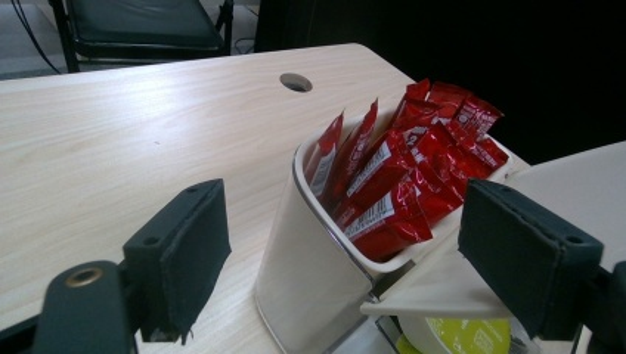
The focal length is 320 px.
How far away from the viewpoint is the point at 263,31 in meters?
1.58

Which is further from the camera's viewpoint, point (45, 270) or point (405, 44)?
point (405, 44)

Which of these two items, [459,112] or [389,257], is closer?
[389,257]

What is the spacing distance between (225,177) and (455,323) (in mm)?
230

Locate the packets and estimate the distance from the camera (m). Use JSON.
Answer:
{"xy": [399, 177], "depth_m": 0.148}

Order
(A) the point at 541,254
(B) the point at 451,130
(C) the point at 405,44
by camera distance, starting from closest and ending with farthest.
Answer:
(A) the point at 541,254 → (B) the point at 451,130 → (C) the point at 405,44

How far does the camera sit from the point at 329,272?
0.459ft

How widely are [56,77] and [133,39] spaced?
62.2 cm

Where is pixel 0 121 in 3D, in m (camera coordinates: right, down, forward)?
(-0.269, -0.048, 0.274)

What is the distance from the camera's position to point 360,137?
0.15m

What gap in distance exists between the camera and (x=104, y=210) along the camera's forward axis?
248 millimetres

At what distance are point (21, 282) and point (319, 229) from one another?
7.98 inches

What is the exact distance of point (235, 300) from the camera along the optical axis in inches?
9.13

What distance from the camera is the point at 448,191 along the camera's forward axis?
0.470 feet

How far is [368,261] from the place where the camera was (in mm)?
122

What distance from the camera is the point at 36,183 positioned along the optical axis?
24.6 cm

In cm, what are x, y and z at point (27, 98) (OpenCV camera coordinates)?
(-26.9, -7.5, 30.0)

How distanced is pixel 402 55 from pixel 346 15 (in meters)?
0.33
